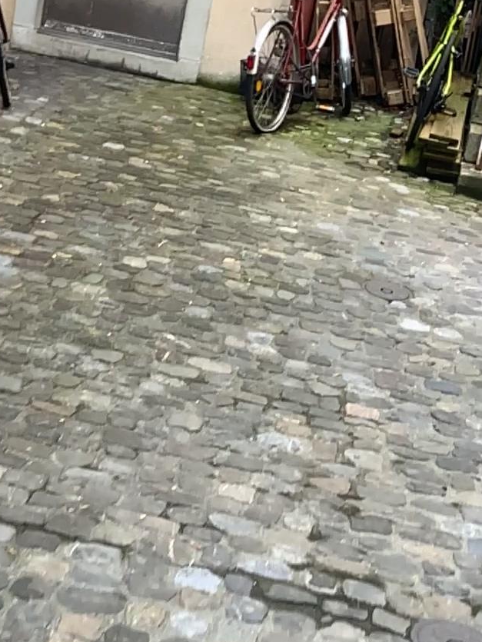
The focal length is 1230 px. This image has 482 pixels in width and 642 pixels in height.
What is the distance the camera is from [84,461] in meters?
3.08

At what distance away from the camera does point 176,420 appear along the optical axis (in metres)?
3.38

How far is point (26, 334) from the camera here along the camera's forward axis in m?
3.77

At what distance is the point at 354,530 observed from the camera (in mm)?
2978

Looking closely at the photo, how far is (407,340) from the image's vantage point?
4207mm

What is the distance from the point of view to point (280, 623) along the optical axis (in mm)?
2594

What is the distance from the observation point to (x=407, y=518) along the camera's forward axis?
3.07 metres

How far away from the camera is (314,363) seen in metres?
3.91

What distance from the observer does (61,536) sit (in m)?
2.75
